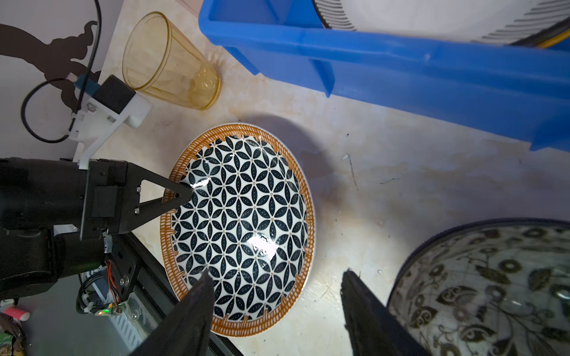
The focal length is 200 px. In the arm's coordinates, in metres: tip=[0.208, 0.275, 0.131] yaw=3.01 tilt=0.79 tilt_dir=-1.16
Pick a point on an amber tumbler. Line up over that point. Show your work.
Amber tumbler: at (166, 61)
Spot straight below the gripper: (329, 244)
Gap right in the picture ~ -0.137 m
Gap up in the picture ~ 0.173 m
Picture right, in the arm's axes = (cos(yaw), sin(yaw)) = (cos(3.01), sin(3.01)) = (-0.991, 0.131)
Picture up, in the arm's axes = (-sin(yaw), cos(yaw)) = (-0.131, -0.991)
Move = gap right * picture right + gap up * picture up = -0.137 * (-0.991, 0.131) + 0.173 * (-0.131, -0.991) = (0.113, -0.189) m
Goal = tip + move = (0.208, 0.275) + (0.113, -0.189) = (0.321, 0.086) m
Length of the move = sqrt(0.113**2 + (-0.189)**2) = 0.220 m
Already lined up (within 0.02 m)? 0.220 >= 0.02, so no
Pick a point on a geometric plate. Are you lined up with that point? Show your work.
Geometric plate: at (240, 222)
Spot straight below the gripper: (329, 244)
Gap right in the picture ~ -0.103 m
Gap up in the picture ~ 0.019 m
Picture right, in the arm's axes = (cos(yaw), sin(yaw)) = (cos(3.01), sin(3.01)) = (-0.991, 0.131)
Picture up, in the arm's axes = (-sin(yaw), cos(yaw)) = (-0.131, -0.991)
Move = gap right * picture right + gap up * picture up = -0.103 * (-0.991, 0.131) + 0.019 * (-0.131, -0.991) = (0.100, -0.032) m
Goal = tip + move = (0.208, 0.275) + (0.100, -0.032) = (0.308, 0.243) m
Length of the move = sqrt(0.100**2 + (-0.032)**2) = 0.105 m
Lined up (within 0.02 m)? 0.105 >= 0.02, so no
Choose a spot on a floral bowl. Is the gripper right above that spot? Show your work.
Floral bowl: at (493, 293)
Spot straight below the gripper: (329, 244)
Gap right in the picture ~ 0.101 m
Gap up in the picture ~ -0.012 m
Picture right, in the arm's axes = (cos(yaw), sin(yaw)) = (cos(3.01), sin(3.01)) = (-0.991, 0.131)
Picture up, in the arm's axes = (-sin(yaw), cos(yaw)) = (-0.131, -0.991)
Move = gap right * picture right + gap up * picture up = 0.101 * (-0.991, 0.131) + (-0.012) * (-0.131, -0.991) = (-0.099, 0.025) m
Goal = tip + move = (0.208, 0.275) + (-0.099, 0.025) = (0.109, 0.300) m
Length of the move = sqrt((-0.099)**2 + 0.025**2) = 0.102 m
Lined up (within 0.02 m)? 0.102 >= 0.02, so no
